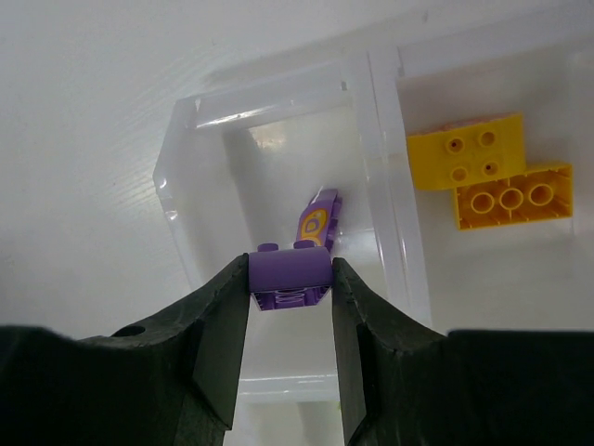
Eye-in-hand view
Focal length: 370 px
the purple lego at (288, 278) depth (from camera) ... 139 mm
